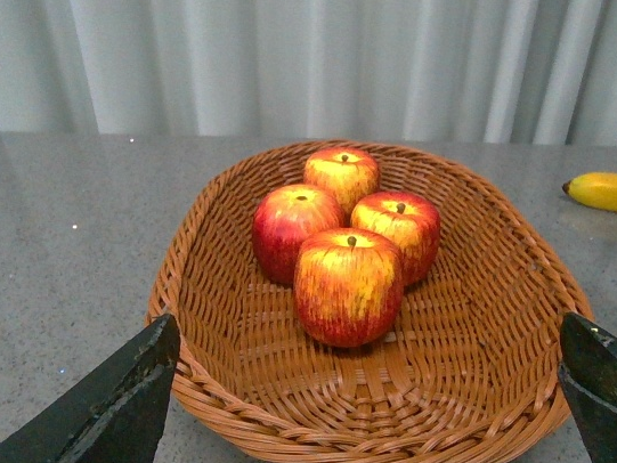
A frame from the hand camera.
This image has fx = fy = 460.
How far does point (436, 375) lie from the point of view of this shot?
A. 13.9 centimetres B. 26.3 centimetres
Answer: B. 26.3 centimetres
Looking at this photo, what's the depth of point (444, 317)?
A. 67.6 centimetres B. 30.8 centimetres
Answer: B. 30.8 centimetres
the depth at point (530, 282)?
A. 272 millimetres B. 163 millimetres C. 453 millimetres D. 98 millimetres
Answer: A. 272 millimetres
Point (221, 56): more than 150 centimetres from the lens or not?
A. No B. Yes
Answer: A. No
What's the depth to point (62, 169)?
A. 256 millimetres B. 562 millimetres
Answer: B. 562 millimetres
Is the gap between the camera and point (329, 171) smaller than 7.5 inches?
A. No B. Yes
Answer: A. No
